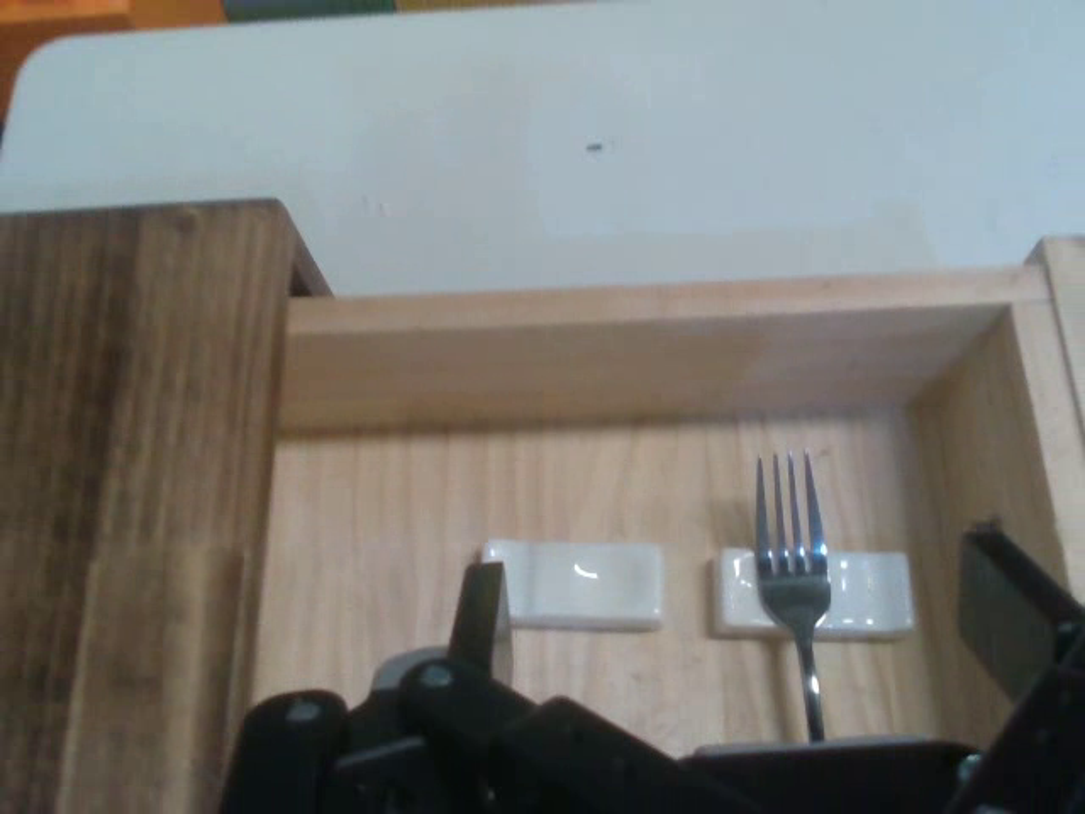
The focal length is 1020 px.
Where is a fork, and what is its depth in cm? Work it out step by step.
Position in the image: (792, 575)
Edges: (761, 601), (830, 594)
Size in the image = sqrt((830 - 761)**2 + (601 - 594)**2) = 69 px
True size ~ 2.6 cm
Depth = focal length * true size / size in the image = 1020 * 2.6 / 69 = 38.4 cm
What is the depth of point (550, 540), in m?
0.427
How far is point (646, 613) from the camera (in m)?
0.399
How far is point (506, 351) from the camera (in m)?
0.394
